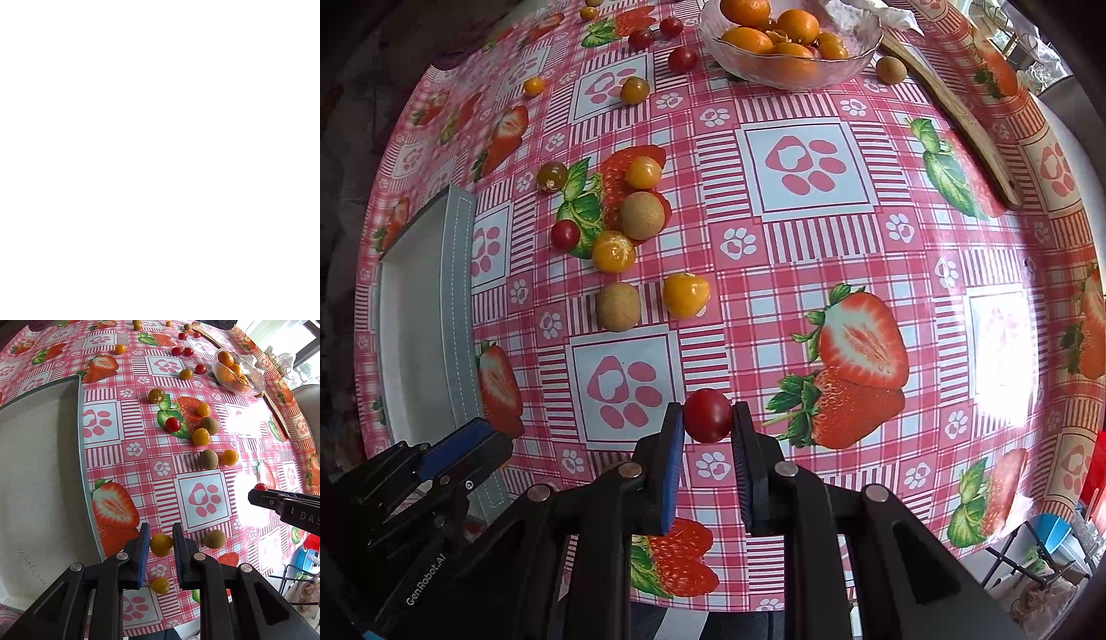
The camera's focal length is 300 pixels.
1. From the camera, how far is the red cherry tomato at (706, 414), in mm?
108 mm
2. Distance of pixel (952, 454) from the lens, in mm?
135 mm
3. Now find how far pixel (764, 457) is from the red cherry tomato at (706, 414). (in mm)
30 mm
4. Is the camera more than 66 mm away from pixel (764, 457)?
Yes
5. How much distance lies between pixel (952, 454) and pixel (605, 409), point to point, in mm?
228 mm
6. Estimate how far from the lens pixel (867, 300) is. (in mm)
148 mm
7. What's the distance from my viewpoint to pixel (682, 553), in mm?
167 mm
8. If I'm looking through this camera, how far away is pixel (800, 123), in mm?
154 mm
